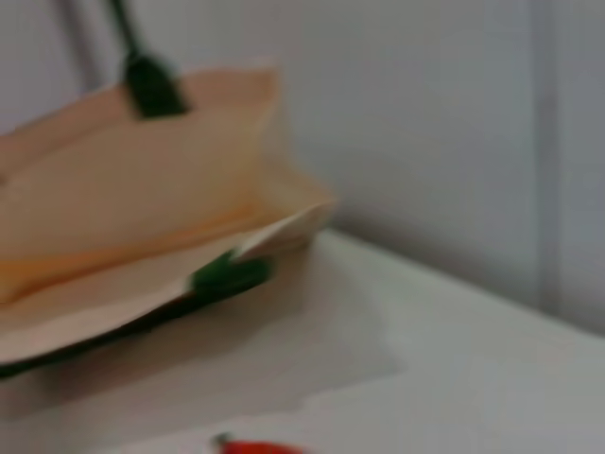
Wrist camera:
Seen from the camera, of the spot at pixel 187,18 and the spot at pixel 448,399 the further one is the spot at pixel 187,18.
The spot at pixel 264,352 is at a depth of 36.5 centimeters.
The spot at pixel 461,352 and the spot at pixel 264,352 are 12.1 centimeters apart.
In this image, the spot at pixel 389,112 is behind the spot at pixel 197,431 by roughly 14.6 centimeters.
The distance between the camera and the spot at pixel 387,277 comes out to 41.9 centimeters.
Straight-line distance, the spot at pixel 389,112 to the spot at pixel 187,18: 31.4 centimeters.
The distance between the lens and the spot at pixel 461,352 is 34.0 centimeters.
